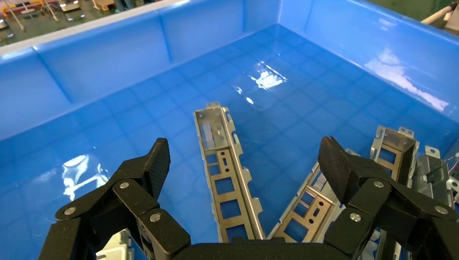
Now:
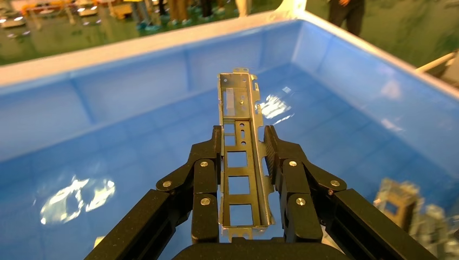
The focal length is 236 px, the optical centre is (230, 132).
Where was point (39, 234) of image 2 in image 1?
[26, 216]
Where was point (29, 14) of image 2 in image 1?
[10, 16]
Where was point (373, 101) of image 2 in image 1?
[364, 52]
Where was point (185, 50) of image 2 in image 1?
[159, 16]
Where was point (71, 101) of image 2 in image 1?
[43, 80]
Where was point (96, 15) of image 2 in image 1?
[79, 9]
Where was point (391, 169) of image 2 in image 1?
[386, 119]
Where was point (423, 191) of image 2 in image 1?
[418, 136]
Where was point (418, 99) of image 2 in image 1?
[410, 42]
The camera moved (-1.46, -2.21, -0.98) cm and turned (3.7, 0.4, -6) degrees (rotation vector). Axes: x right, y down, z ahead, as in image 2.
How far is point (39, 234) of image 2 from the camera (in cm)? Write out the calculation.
Same point in image 1: (26, 216)
Lens distortion: small
With the camera's turn undone = (26, 216) rotated by (-3.7, -0.4, 6) degrees = (10, 211)
Disparity in x = 10 - 39 = -29 px
Pixels from centre = 10 - 230 = -220 px
Depth = (focal length * move right - pixels from centre * move ahead) / disparity = (236 * (-1.46) - (-220) * (-0.98)) / (-29) = (-344.56 - 215.6) / (-29) = -560.16 / (-29) = 19.3 cm
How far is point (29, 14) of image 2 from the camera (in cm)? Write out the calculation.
Same point in image 1: (10, 16)
Lens distortion: small
With the camera's turn undone = (10, 16) rotated by (-3.7, -0.4, 6) degrees = (26, 12)
Disparity in x = 26 - 29 = -3 px, too small to triangulate
Depth ~ 309.4 cm
